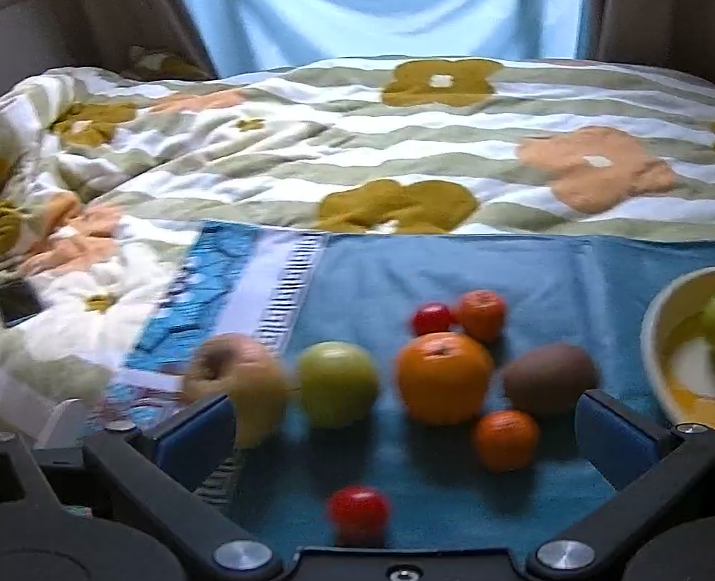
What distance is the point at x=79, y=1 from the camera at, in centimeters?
144.9 cm

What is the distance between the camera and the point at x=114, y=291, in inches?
32.3 in

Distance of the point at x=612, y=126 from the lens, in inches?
38.7 in

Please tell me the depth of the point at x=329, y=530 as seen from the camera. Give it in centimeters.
29.7 cm

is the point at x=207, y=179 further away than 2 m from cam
no

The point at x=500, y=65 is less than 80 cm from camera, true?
no

